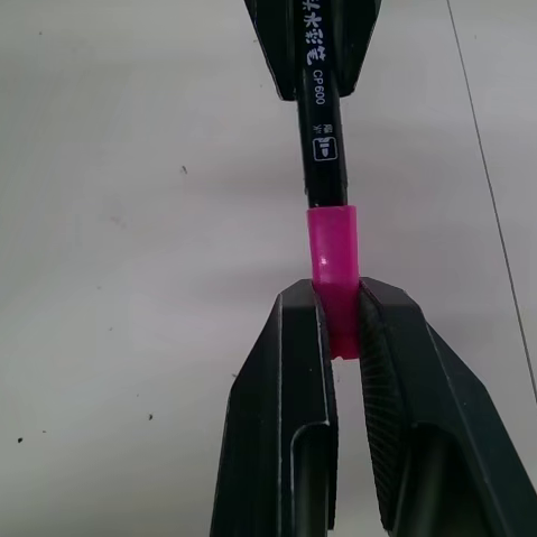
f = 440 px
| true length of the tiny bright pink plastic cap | 3.2 cm |
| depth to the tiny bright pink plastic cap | 9.4 cm |
